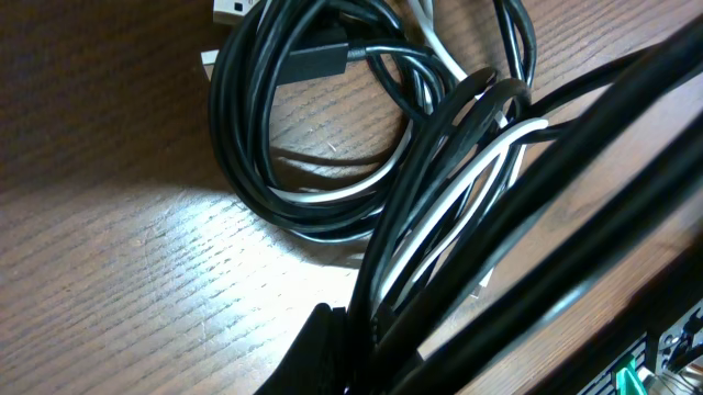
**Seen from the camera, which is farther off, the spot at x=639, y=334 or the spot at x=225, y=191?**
Of the spot at x=639, y=334 and the spot at x=225, y=191, the camera is farther from the spot at x=639, y=334.

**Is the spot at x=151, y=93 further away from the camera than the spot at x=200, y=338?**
Nope.

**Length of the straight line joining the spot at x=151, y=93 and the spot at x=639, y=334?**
Between the spot at x=151, y=93 and the spot at x=639, y=334, the distance is 14.9 inches.

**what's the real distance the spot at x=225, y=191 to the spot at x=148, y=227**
The real-world distance between the spot at x=225, y=191 and the spot at x=148, y=227 is approximately 1.1 inches.

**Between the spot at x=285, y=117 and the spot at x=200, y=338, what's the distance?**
From the spot at x=285, y=117 to the spot at x=200, y=338 it is 3.7 inches.

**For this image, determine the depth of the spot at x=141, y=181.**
From the lens, the spot at x=141, y=181 is about 4.4 inches away.

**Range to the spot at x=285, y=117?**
The picture puts the spot at x=285, y=117 at a depth of 4.8 inches.

